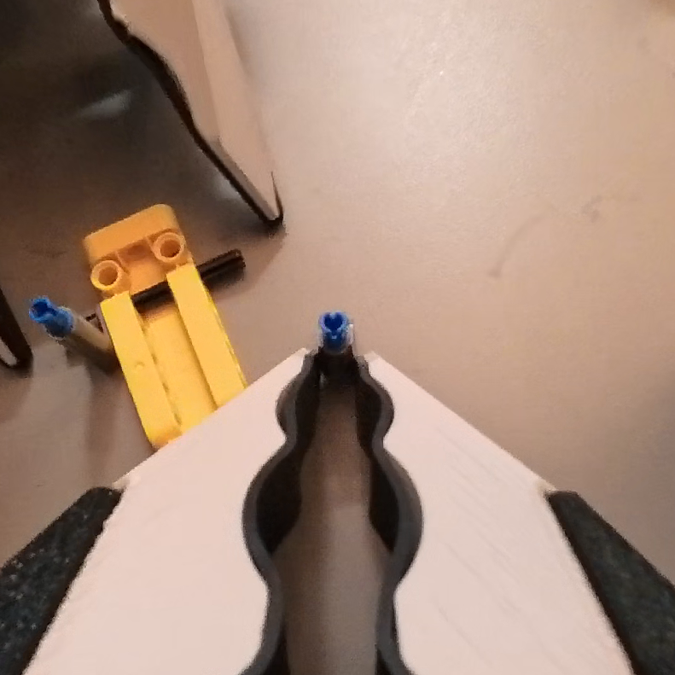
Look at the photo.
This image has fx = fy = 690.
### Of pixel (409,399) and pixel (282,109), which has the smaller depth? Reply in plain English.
Pixel (409,399), I think.

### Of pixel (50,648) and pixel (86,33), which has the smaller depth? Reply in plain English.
Pixel (50,648), I think.

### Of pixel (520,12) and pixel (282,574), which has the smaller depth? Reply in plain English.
Pixel (282,574), I think.

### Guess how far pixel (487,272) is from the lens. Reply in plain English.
Approximately 16.2 cm.

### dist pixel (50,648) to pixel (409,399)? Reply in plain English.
Around 6.7 cm.

